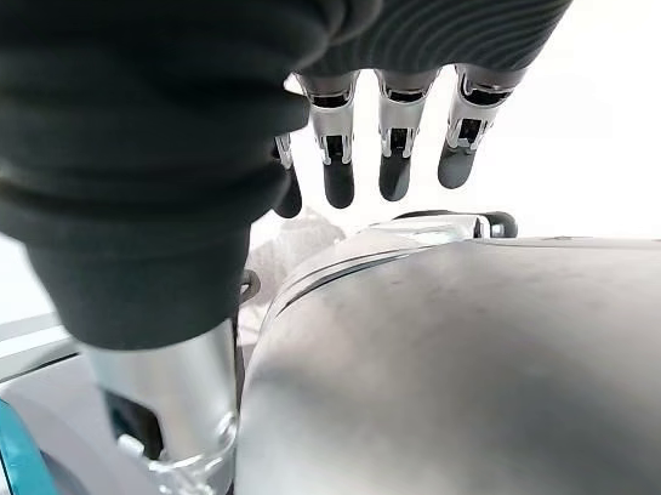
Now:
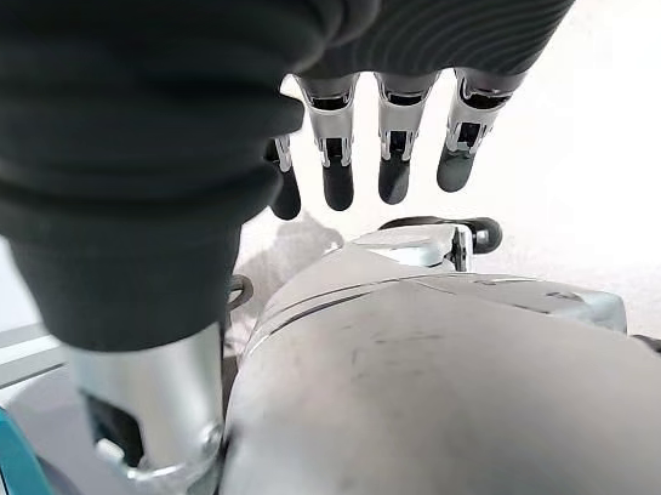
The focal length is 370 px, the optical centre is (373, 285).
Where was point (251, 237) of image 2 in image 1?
[258, 236]
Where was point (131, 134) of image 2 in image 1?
on the gripper
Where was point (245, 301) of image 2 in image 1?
[253, 295]
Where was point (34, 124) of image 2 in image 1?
on the gripper
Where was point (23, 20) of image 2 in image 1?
on the gripper
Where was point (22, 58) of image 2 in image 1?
on the gripper
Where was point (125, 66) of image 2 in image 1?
on the gripper
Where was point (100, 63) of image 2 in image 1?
on the gripper
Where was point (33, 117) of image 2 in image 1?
on the gripper
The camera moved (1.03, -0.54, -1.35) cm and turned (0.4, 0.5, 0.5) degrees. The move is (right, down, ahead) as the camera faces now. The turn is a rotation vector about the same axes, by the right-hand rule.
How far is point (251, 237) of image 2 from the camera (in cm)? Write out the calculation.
Same point in image 1: (258, 236)
Lens distortion: small
Corrected for the turn = (258, 236) rotated by (-0.4, -0.5, -0.5) degrees = (254, 240)
Disparity in x = 254 - 251 = 3 px, too small to triangulate
Estimated depth: about 74.0 cm
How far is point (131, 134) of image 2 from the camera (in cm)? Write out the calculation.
Same point in image 1: it moves with the camera, so can't triangulate
Estimated depth: about 4.0 cm
